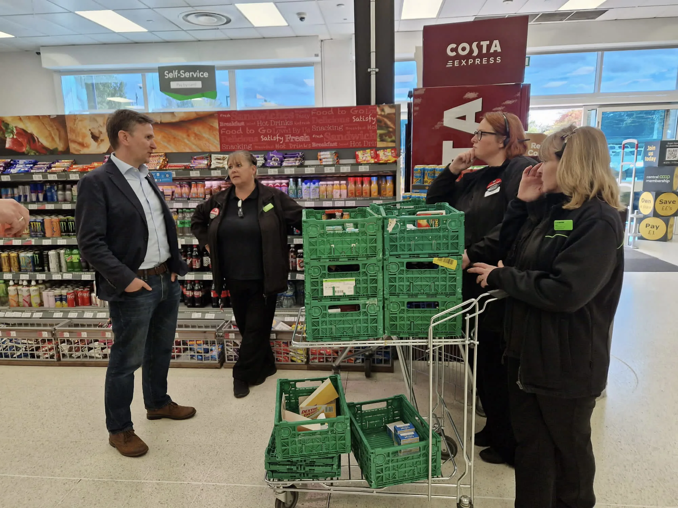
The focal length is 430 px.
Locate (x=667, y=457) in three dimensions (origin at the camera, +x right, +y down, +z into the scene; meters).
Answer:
(1.95, 1.21, 2.55)

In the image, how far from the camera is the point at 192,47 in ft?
31.7

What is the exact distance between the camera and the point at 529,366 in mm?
1722

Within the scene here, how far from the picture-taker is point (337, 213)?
3.18 meters

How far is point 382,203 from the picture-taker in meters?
2.83

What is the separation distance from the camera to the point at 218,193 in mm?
3414

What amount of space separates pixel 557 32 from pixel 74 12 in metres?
9.49

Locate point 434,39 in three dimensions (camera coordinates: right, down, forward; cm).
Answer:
(85, -190, 381)

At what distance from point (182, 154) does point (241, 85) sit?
658cm

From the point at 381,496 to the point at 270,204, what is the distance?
2.09 m

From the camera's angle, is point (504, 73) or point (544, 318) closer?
point (544, 318)

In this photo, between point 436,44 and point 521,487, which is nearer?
point 521,487

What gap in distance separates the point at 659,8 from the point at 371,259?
998 cm

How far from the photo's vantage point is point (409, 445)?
1.95 metres

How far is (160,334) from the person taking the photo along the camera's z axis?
2934 mm

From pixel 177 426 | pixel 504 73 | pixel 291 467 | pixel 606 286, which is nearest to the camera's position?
pixel 606 286

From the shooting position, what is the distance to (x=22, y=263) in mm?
4379

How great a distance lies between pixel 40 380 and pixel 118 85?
29.0ft

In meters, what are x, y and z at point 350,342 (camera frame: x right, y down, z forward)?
(0.05, 0.37, 1.80)

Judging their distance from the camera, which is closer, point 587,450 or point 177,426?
point 587,450

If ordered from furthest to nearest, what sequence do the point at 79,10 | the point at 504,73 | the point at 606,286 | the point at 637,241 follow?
the point at 637,241
the point at 79,10
the point at 504,73
the point at 606,286

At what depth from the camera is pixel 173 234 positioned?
280cm

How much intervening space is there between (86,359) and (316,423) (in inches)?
116
